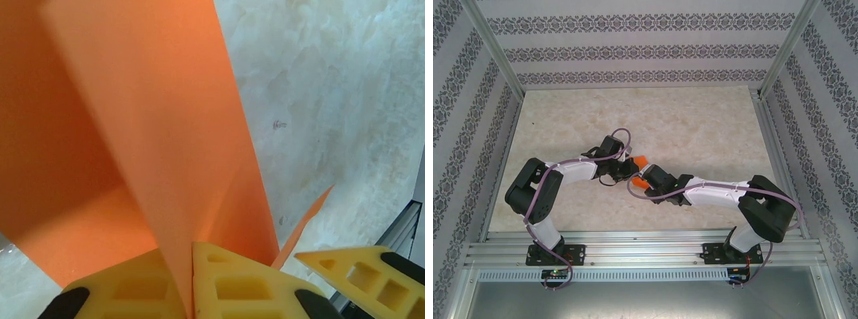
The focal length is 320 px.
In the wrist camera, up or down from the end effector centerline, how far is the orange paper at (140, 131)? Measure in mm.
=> 24 up
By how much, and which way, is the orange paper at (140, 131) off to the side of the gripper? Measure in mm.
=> 19 to the left
